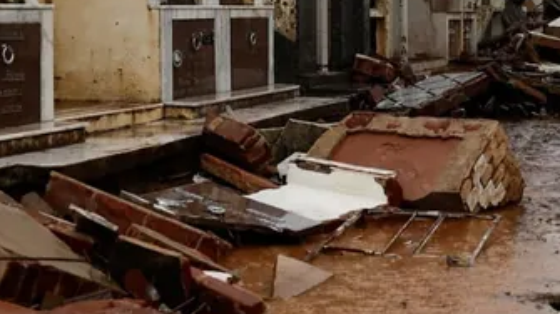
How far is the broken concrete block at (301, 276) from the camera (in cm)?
610.9
